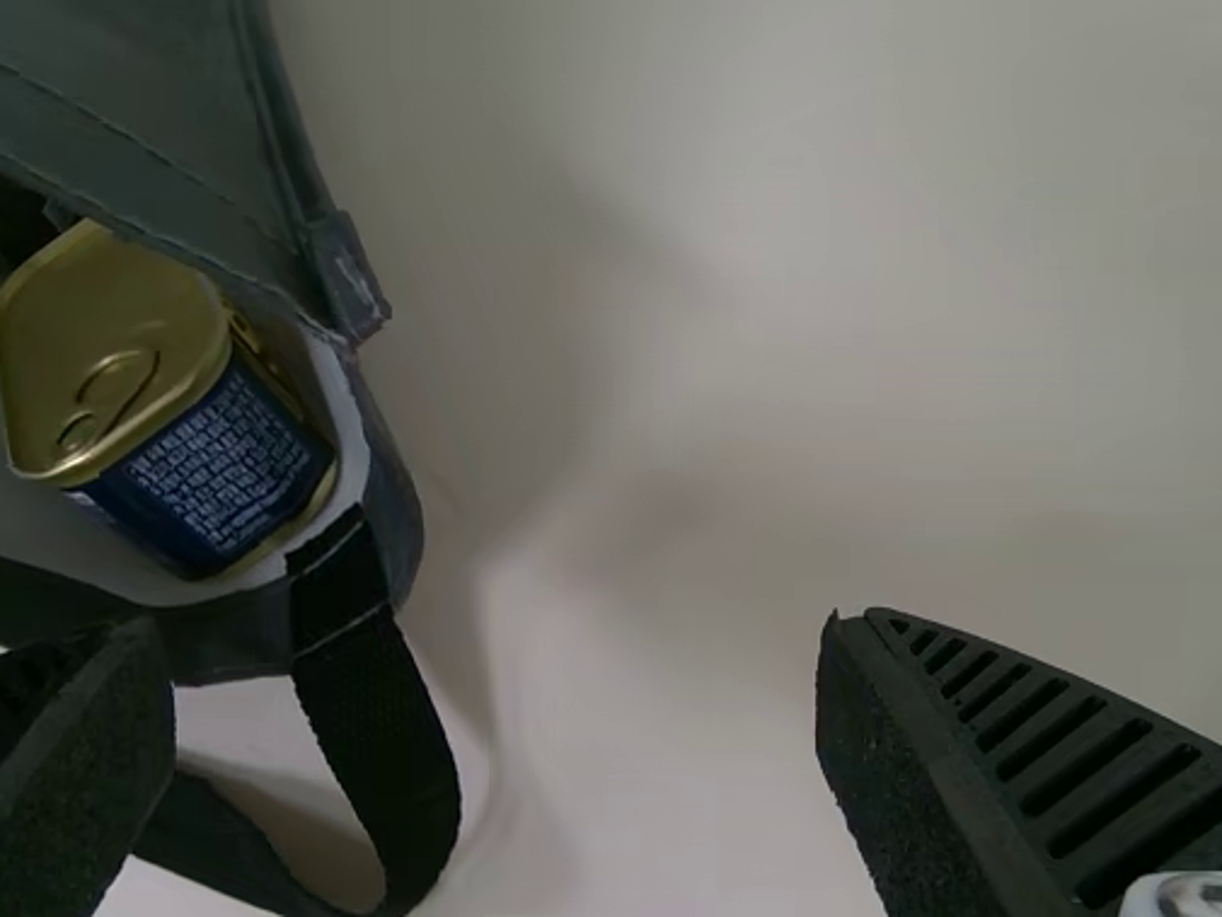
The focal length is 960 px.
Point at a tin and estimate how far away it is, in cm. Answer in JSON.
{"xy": [143, 400], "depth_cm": 19.9}
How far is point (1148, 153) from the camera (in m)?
0.201
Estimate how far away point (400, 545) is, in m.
0.209
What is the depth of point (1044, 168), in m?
0.208
